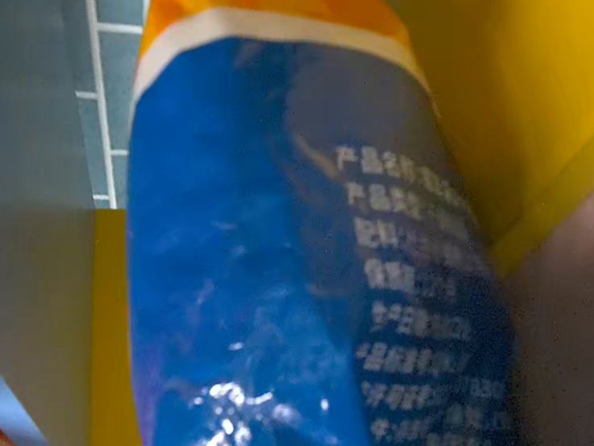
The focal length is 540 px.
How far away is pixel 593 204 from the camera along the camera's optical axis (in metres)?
0.112

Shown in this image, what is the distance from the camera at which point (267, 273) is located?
0.080m

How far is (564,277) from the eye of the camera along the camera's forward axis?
0.394 feet

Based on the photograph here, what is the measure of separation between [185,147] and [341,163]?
0.027 metres

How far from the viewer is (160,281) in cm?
8.7

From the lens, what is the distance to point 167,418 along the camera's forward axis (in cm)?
7.6

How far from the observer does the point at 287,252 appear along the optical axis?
0.267 feet

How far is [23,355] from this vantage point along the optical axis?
0.590 ft

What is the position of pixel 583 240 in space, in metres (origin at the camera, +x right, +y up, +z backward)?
(0.061, -0.004, -0.115)

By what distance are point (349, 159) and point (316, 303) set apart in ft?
0.101

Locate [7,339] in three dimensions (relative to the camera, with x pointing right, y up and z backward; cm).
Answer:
(-8.6, -3.3, -16.1)

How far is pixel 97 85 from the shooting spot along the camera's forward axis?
47.9 cm

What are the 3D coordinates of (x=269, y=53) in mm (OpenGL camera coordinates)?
(-5, 28, -105)

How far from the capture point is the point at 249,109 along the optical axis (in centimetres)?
9.6
